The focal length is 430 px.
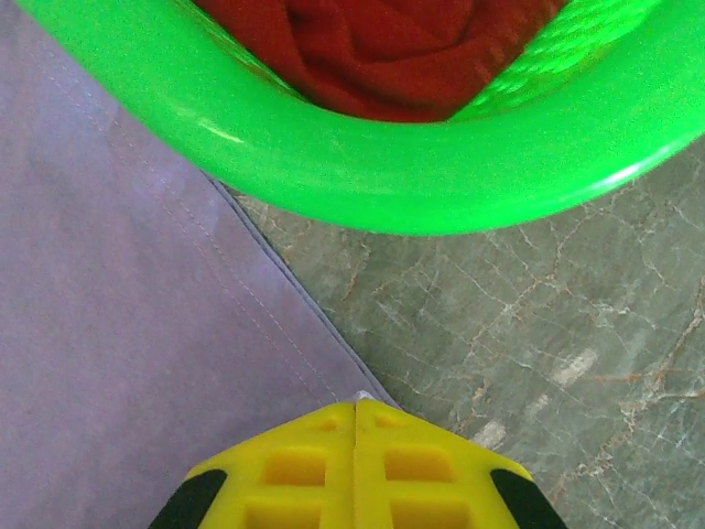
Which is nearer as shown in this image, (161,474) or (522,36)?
(522,36)

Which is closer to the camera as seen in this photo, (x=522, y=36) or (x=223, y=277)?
(x=522, y=36)

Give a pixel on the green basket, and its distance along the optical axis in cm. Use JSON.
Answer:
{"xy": [364, 182], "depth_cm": 6.8}

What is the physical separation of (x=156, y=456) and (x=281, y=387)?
59 mm

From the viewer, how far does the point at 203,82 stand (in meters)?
0.07

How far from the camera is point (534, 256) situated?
16.1 centimetres

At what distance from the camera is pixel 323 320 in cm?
16.6

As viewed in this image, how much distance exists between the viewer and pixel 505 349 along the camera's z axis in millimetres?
164

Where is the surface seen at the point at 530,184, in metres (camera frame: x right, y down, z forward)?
(0.027, -0.012, 0.067)

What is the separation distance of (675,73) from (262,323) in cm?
14.3

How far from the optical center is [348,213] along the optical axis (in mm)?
70

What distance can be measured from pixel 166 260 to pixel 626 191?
0.18 m

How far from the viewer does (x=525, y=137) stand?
2.68 inches

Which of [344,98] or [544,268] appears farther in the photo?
[544,268]

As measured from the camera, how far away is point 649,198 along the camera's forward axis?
6.22 inches

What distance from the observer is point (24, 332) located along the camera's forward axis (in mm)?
173

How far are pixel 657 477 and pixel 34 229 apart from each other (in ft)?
0.86

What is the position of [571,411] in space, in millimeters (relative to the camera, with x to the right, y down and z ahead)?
(82, 58, 164)
